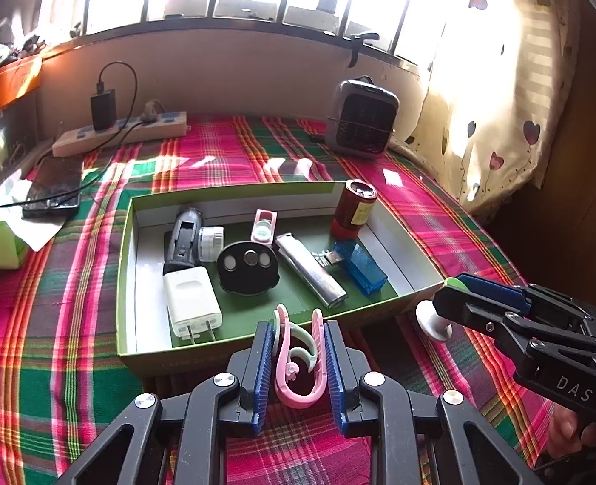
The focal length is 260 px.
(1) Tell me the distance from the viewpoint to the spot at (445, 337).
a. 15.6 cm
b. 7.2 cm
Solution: a.
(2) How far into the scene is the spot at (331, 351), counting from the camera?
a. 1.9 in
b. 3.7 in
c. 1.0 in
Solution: b.
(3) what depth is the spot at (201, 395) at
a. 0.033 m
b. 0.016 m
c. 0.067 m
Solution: c.
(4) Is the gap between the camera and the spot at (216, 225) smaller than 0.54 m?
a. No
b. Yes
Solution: b.
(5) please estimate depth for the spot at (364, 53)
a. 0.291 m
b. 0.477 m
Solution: b.
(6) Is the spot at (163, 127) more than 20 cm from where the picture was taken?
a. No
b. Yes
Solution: b.
